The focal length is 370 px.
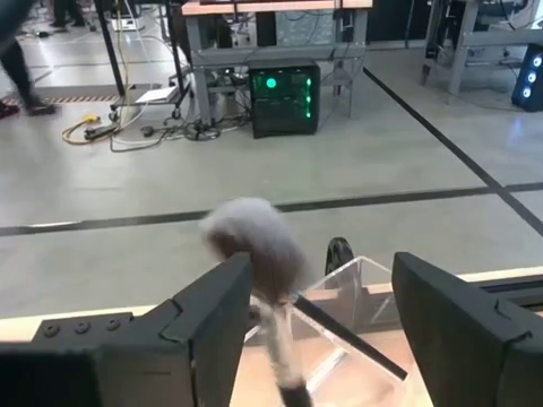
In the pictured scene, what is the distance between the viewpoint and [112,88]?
355.6cm

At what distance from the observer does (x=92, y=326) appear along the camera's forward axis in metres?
0.248

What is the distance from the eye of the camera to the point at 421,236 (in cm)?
164.4

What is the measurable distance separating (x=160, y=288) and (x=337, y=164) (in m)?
1.298

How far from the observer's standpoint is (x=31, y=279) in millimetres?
1569

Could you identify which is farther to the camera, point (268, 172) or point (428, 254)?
point (268, 172)

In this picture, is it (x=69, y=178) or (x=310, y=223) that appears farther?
(x=69, y=178)

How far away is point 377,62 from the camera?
166.99 inches

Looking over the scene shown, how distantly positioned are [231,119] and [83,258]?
1.623 m

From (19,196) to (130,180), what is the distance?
60.6 centimetres

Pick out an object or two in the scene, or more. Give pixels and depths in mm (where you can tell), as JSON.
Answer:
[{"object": "fluffy-tipped brush", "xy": [265, 282], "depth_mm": 153}, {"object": "cup", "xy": [362, 296]}]

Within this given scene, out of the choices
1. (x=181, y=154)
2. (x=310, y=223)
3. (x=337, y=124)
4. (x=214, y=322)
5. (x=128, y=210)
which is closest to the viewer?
(x=214, y=322)

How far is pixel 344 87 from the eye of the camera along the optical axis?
3217 mm

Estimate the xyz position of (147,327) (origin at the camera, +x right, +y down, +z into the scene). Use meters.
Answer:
(-0.021, 0.021, 0.064)

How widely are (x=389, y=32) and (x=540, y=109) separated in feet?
7.529

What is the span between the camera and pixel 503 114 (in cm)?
278.1

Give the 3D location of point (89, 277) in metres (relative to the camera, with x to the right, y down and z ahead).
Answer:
(-0.753, 0.308, 1.554)

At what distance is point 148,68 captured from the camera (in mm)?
3737
